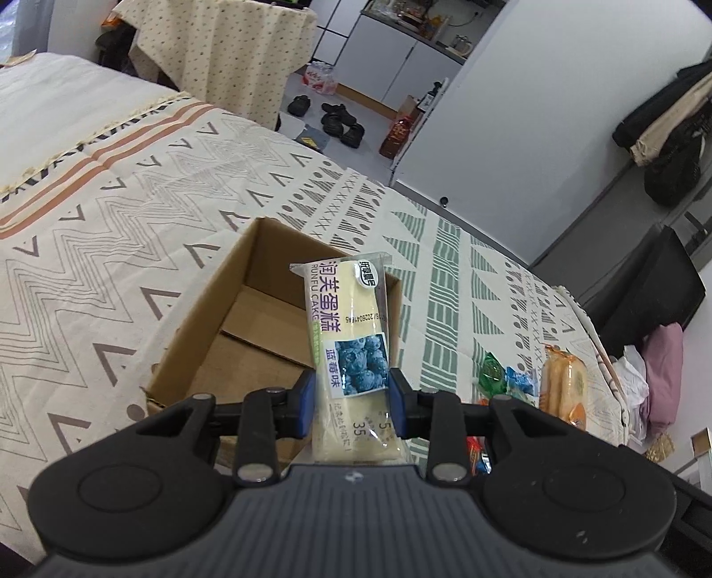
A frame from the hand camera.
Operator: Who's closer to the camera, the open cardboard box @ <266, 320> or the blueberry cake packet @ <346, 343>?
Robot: The blueberry cake packet
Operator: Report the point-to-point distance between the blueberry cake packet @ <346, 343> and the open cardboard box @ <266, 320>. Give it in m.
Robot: 0.210 meters
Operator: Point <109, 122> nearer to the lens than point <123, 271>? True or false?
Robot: False
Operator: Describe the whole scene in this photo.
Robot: A gripper with black arms and blue tips holds a packaged snack above a table covered with a patterned cloth. An open cardboard box sits on the table, with a few colourful packages off to the right. In the background there are shoes on the floor, a kitchen area and some clothes hanging up.
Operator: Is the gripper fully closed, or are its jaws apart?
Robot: Its jaws are apart, around a packet.
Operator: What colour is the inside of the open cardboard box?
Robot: The inside of the box is brown.
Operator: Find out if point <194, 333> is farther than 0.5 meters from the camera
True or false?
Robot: False
